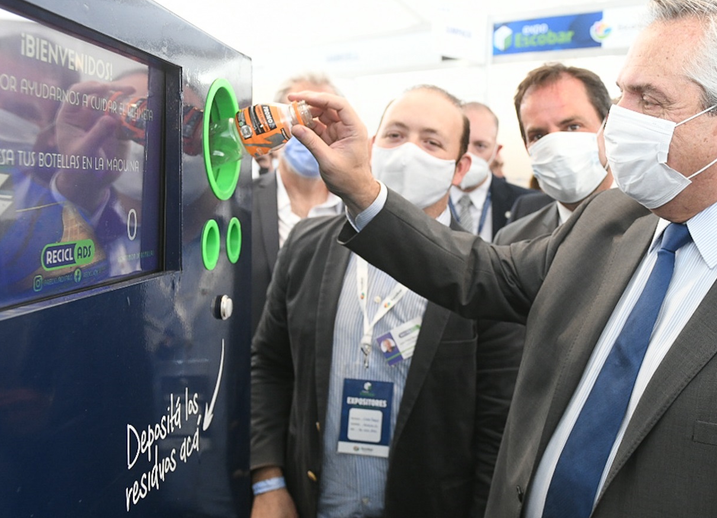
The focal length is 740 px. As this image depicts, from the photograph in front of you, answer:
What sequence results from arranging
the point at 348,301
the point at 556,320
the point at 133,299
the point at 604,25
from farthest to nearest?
the point at 604,25, the point at 348,301, the point at 556,320, the point at 133,299

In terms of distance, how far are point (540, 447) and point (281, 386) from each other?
0.87 m

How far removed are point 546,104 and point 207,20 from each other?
604 cm

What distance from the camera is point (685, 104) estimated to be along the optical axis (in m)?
1.18

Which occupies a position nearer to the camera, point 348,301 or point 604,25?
point 348,301

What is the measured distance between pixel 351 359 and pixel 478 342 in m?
0.31

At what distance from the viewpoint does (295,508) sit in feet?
5.81

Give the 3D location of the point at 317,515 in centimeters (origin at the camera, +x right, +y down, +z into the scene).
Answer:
(-9, 60, 176)

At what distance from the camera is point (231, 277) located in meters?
1.19

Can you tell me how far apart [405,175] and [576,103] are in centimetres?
64

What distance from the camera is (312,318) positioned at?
1802 mm

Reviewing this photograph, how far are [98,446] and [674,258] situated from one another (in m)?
0.93

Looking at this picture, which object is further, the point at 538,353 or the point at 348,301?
the point at 348,301

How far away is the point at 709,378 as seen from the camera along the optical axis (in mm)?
1050

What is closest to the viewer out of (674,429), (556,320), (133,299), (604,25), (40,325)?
(40,325)

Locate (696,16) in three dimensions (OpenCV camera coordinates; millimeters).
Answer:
(555, -397, 1167)

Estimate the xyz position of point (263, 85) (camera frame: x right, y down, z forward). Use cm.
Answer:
(-83, -155, 657)

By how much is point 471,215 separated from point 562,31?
1.41 meters

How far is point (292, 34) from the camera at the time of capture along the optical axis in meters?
8.56

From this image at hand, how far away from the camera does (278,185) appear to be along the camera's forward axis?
3.05 m

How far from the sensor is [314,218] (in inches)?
78.4

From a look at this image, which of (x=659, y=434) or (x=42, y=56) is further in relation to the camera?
(x=659, y=434)

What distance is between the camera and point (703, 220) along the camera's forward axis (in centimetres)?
119
